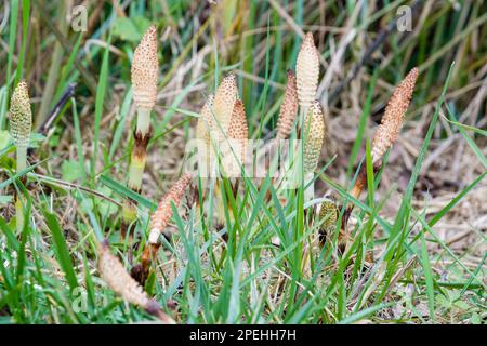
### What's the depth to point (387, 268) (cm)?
74.8 cm

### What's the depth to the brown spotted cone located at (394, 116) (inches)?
29.1 in

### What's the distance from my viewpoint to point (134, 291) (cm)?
65.0 cm

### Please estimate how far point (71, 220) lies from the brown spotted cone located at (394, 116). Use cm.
31.0 cm

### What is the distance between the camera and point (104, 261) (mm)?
641 mm

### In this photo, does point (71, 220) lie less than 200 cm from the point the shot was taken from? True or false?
true

